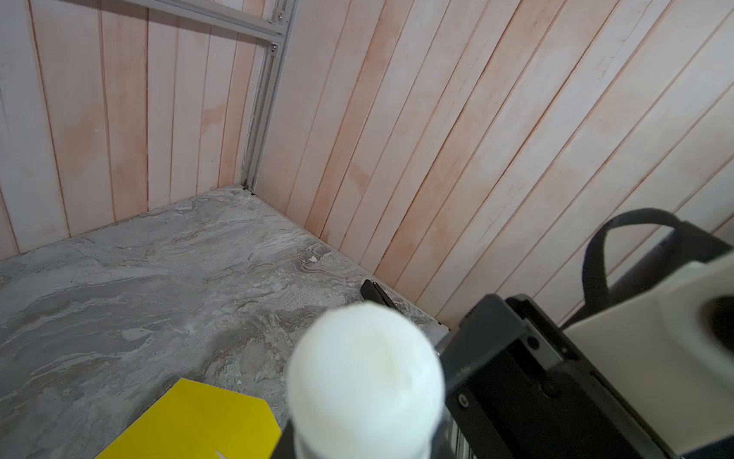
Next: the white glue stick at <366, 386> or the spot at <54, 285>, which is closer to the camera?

white glue stick at <366, 386>

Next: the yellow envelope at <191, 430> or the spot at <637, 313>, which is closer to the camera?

spot at <637, 313>

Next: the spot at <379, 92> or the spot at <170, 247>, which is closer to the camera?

spot at <170, 247>

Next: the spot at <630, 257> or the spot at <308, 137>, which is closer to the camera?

spot at <630, 257>

